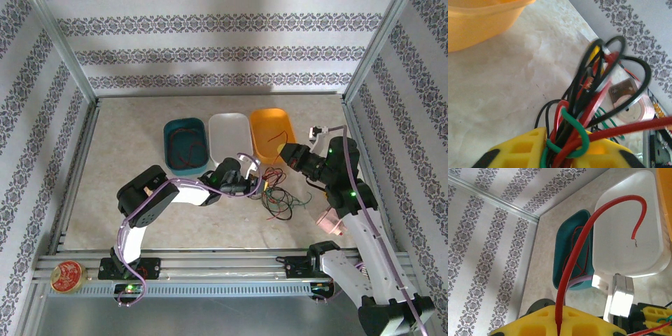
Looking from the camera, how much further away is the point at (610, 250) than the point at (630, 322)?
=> 215 millimeters
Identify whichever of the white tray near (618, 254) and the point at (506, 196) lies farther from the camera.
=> the point at (506, 196)
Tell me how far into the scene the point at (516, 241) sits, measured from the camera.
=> 930 millimeters
